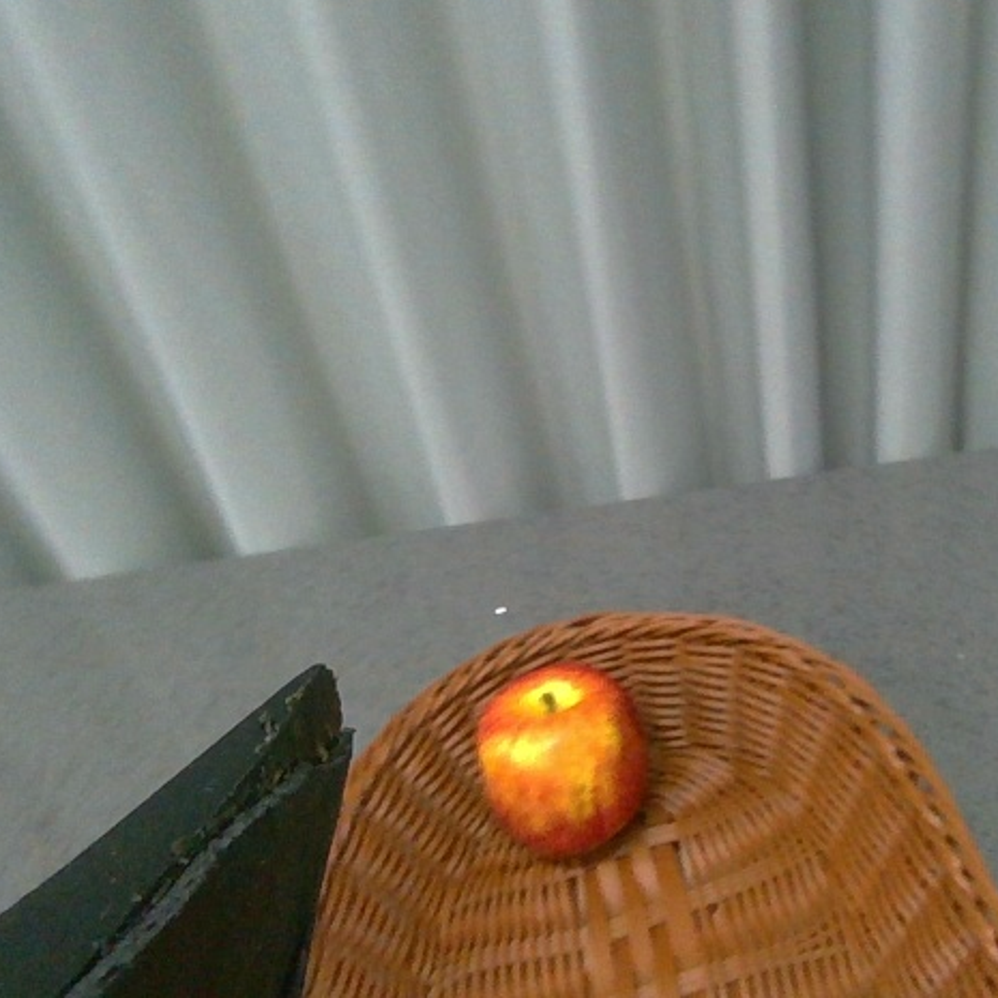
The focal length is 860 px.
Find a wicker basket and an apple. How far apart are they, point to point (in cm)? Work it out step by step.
Wicker basket: at (799, 857), depth ≈ 34.5 cm
Apple: at (559, 730), depth ≈ 33.2 cm
Gap in the image plane ≈ 11.1 cm
Depth gap = 34.5 - 33.2 = 1.3 cm
Total distance = √(gap in the image plane² + depth gap²) = √(11.1² + 1.3²) = 11.2 cm
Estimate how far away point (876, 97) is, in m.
0.52
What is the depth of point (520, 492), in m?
0.66
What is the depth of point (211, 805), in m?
0.07
